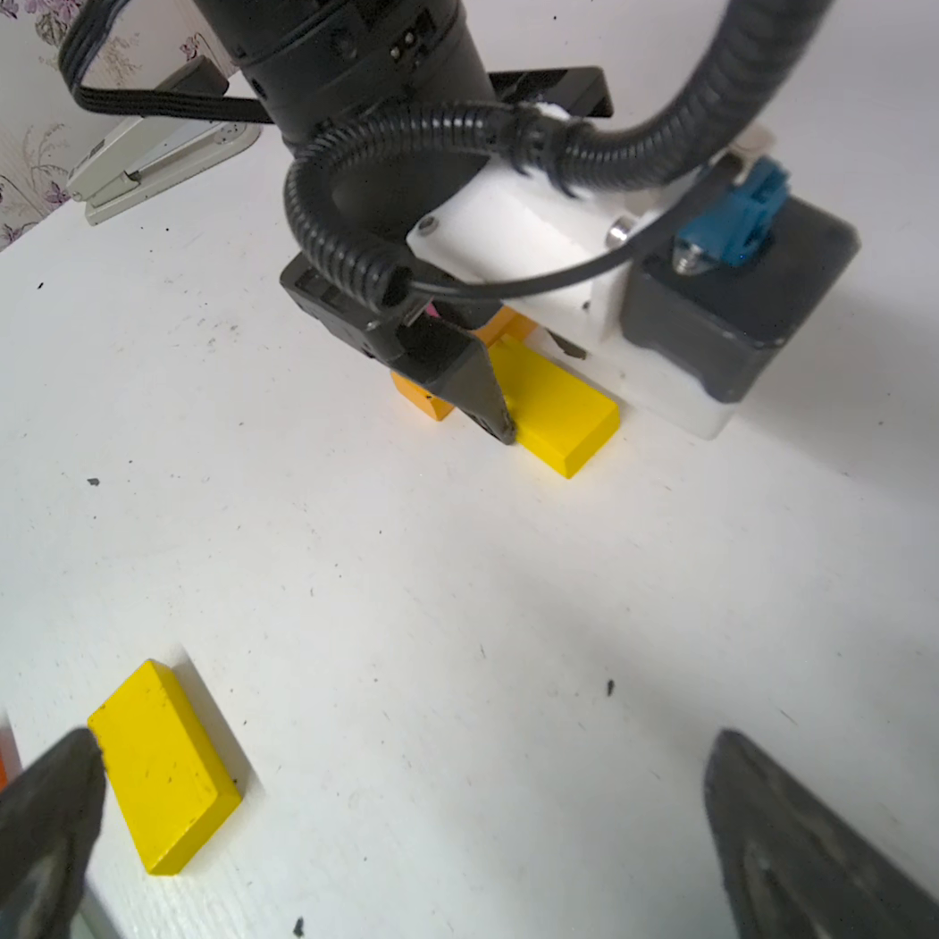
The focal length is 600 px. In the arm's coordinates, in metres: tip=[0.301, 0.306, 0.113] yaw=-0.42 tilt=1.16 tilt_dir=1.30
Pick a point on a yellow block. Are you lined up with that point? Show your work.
Yellow block: at (174, 790)
Spot straight below the gripper: (504, 842)
Error right in the picture: about -0.105 m
Error up in the picture: about 0.014 m
Picture right, in the arm's axes = (cos(yaw), sin(yaw)) = (cos(-0.42), sin(-0.42)) = (0.913, -0.408)
Picture up, in the arm's axes = (-sin(yaw), cos(yaw)) = (0.408, 0.913)
Move = error right * picture right + error up * picture up = -0.105 * (0.913, -0.408) + 0.014 * (0.408, 0.913) = (-0.090, 0.056) m
Target = tip + move = (0.301, 0.306) + (-0.090, 0.056) = (0.211, 0.362) m
Length of the move = sqrt((-0.090)^2 + 0.056^2) = 0.106 m
Lined up (within 0.02 m)? 0.106 >= 0.02, so no
